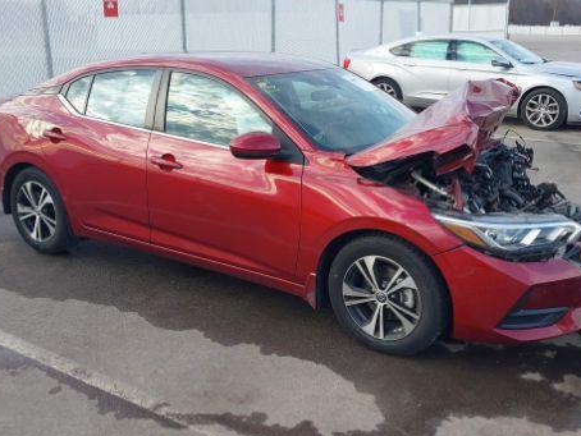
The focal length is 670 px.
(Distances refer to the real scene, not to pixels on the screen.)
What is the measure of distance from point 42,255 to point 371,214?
299 centimetres

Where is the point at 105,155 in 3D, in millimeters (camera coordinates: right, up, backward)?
(-1251, 426, -4547)

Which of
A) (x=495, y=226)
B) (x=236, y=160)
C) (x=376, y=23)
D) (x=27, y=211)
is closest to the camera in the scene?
(x=495, y=226)

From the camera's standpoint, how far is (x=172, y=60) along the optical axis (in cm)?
448

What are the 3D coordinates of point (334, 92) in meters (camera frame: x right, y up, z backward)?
(0.30, 0.85, -4.47)

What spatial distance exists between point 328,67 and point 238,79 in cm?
105

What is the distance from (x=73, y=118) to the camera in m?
4.81

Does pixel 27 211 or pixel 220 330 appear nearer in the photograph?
pixel 220 330

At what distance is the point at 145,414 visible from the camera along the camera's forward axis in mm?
3170

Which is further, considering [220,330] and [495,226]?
[220,330]

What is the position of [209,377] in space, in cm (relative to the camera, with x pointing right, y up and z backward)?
(-42, -83, -350)

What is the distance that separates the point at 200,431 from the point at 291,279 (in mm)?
1129

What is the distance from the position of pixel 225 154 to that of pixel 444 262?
4.86 ft

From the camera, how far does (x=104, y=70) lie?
15.7 ft

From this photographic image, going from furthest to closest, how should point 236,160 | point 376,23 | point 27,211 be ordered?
point 376,23 → point 27,211 → point 236,160

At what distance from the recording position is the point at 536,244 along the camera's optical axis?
330 centimetres

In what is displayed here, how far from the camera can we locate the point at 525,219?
3375 millimetres

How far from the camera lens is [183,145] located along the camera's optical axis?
13.8 ft

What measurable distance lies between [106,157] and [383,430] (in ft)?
8.60

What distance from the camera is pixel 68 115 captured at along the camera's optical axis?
15.9 feet

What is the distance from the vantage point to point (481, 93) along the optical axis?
13.9ft

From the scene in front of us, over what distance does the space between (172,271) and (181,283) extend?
240 mm
